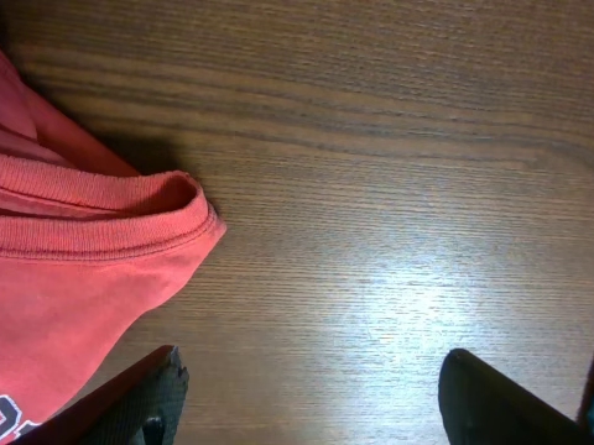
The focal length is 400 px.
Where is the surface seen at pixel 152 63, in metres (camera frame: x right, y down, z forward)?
(-0.063, -0.070, 0.177)

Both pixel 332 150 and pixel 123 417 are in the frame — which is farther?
pixel 332 150

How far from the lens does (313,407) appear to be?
0.26 metres

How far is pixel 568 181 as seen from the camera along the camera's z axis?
0.22 metres

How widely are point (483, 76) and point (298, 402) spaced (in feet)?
0.70

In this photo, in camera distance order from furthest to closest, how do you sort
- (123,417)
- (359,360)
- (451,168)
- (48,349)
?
(359,360)
(451,168)
(48,349)
(123,417)

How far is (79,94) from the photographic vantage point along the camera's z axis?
0.18 metres

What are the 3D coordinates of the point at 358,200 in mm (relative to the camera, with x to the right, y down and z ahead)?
(32, -11, 209)

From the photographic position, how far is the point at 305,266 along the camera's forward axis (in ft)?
0.72

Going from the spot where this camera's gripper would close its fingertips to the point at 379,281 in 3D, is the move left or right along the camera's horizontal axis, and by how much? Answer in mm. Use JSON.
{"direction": "right", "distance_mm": 44}

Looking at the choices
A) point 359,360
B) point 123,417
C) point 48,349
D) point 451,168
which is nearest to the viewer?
point 123,417

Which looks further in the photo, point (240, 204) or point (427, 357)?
point (427, 357)

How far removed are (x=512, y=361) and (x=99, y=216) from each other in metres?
0.26

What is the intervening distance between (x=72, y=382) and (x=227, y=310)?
0.259ft

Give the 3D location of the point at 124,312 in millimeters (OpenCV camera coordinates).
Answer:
(-79, 41, 186)

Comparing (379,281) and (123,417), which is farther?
(379,281)

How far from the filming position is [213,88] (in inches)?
7.21

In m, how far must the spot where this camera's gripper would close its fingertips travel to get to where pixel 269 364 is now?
0.15

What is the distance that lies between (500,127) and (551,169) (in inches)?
1.62

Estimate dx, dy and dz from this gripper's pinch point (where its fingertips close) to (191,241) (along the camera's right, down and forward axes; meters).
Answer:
(-0.050, -0.026, 0.086)

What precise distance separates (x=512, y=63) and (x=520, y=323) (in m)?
0.16

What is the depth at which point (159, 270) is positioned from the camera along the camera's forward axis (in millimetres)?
183

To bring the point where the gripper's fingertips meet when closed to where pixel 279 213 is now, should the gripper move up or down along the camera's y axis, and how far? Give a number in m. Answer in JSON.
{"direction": "up", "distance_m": 0.039}

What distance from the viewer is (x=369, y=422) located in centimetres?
26.4

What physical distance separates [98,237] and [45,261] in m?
0.02

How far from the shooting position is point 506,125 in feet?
0.66

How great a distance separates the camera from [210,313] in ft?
0.73
